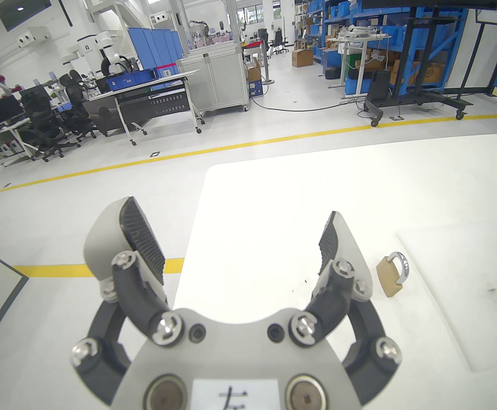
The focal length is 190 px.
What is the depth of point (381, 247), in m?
0.291
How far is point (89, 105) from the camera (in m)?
2.895
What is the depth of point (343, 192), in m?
0.385
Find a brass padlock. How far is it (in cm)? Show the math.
Location: (390, 281)
Edge pixels: (379, 280), (408, 267)
Size in the image = √((408 - 379)² + (280 - 267)²) = 32 px
Physical size ≈ 4.1 cm
Distance from the camera = focal length · physical size / size in the image = 190 · 4.1 / 32 = 24.3 cm
